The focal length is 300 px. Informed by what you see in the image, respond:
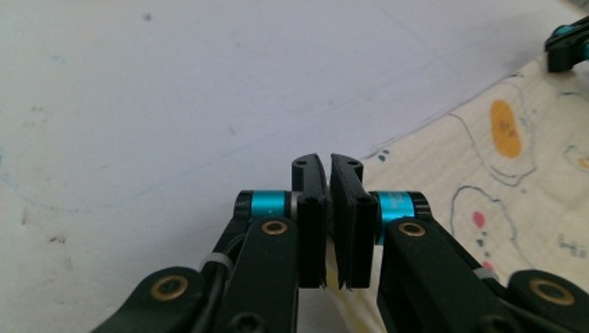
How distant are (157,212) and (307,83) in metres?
0.118

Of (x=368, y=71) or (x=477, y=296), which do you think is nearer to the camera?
(x=477, y=296)

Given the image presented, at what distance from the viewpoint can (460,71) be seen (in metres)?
0.252

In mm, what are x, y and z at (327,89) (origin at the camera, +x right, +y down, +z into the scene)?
(22, -49, 192)

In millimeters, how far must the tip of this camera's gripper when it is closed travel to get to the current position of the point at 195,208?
55

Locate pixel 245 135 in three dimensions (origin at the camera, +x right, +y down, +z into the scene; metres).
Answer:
(-0.025, -0.016, 0.155)

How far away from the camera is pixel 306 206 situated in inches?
2.99

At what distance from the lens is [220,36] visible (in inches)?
7.72

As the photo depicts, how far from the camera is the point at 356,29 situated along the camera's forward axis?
245 millimetres

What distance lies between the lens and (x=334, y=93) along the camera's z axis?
191 millimetres

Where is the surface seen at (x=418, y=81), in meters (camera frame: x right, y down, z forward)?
(0.095, -0.064, 0.227)

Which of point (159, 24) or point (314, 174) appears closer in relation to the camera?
point (314, 174)

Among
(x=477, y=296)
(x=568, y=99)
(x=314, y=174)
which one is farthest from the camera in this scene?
(x=568, y=99)

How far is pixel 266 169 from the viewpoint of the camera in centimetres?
14.6

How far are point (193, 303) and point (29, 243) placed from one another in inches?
3.57

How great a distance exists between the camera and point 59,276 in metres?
0.101

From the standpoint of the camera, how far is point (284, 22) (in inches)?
8.83

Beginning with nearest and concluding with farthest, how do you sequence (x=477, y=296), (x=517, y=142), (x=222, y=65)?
(x=477, y=296) < (x=222, y=65) < (x=517, y=142)

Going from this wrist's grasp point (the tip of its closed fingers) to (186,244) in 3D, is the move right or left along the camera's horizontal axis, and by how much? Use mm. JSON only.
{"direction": "left", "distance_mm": 52}

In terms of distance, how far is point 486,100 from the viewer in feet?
0.731

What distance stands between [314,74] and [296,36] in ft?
0.132

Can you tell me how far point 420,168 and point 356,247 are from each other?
109mm

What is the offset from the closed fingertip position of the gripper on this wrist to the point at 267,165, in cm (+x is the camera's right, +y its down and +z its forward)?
(-2.3, -0.7, 3.5)

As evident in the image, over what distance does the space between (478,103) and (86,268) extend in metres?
0.251

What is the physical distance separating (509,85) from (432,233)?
0.236 metres

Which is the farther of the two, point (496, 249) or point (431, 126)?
point (431, 126)

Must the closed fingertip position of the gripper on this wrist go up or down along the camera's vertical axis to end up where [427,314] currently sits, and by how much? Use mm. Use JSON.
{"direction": "down", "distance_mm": 19}
